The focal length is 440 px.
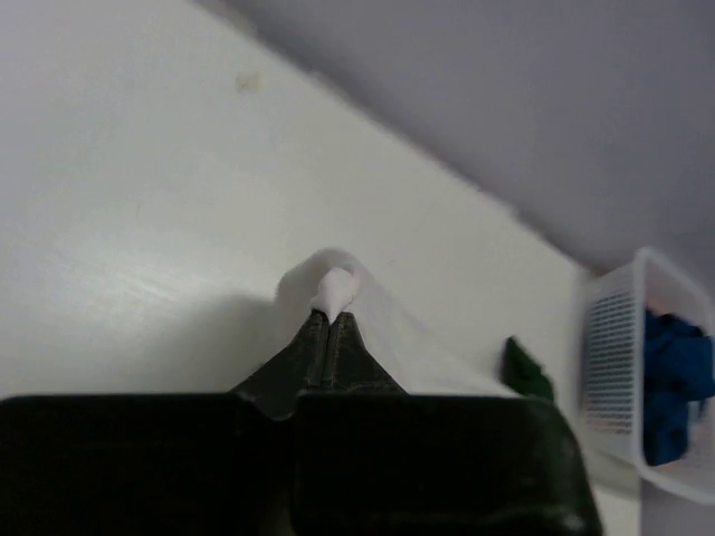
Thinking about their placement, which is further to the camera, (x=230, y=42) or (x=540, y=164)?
(x=540, y=164)

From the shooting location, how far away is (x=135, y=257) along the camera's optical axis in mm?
394

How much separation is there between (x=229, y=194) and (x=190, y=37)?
0.176 m

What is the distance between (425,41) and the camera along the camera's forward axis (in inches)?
18.98

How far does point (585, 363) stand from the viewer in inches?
28.08

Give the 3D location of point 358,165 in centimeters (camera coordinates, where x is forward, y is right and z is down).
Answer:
(54.7, 1.1, -13.3)

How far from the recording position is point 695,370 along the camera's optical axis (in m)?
0.629

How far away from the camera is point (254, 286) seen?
1.468 feet

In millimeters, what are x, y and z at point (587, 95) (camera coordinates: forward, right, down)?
(485, 266, -198)

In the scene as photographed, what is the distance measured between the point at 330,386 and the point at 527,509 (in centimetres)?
5.6

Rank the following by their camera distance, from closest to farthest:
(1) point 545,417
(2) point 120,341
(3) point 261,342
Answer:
1. (1) point 545,417
2. (2) point 120,341
3. (3) point 261,342

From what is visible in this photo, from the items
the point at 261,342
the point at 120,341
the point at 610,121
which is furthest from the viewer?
the point at 610,121

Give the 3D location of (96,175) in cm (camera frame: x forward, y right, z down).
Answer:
(39.0, -22.6, -8.7)

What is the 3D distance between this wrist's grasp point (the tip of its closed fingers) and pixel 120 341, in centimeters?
29.9

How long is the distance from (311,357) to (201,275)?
0.349 m

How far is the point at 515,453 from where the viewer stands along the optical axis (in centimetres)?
3.2

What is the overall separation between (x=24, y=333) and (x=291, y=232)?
255 mm

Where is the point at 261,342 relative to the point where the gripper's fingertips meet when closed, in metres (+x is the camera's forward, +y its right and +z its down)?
(0.291, -0.082, 0.053)

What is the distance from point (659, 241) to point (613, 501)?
16.56 inches

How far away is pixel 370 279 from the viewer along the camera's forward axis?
0.506 m

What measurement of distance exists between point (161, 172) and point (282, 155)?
5.24 inches

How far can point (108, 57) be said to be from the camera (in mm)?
415

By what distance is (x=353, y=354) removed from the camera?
10.1 centimetres

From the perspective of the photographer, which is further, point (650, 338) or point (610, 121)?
point (650, 338)

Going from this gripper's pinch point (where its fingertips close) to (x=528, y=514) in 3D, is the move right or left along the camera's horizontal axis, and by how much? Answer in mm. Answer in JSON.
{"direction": "right", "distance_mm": 18}

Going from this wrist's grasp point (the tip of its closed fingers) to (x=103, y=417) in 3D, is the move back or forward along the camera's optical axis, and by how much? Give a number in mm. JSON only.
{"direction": "back", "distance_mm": 116}

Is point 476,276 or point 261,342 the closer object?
point 261,342
